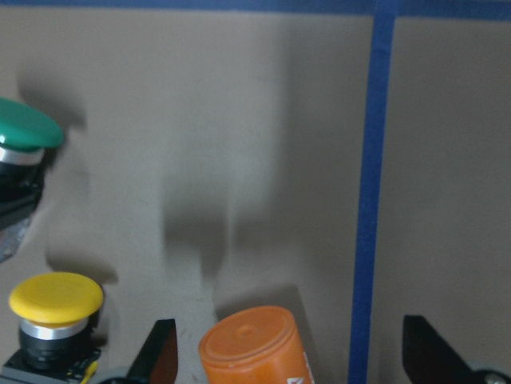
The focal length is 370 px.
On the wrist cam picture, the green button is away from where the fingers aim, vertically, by 8.4 centimeters up.
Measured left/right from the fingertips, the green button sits 11.0 centimeters left.
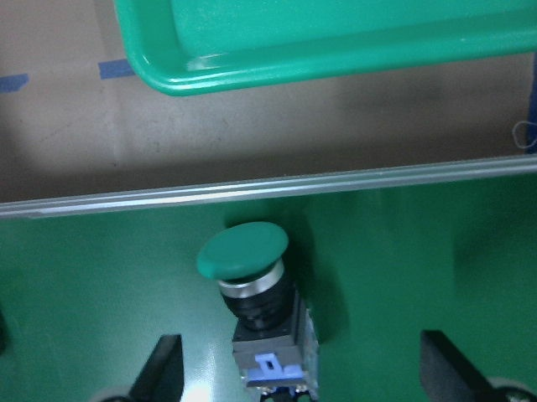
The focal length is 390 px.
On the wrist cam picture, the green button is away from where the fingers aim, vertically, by 3.7 centimeters up.
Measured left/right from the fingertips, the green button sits 2.3 centimeters left.
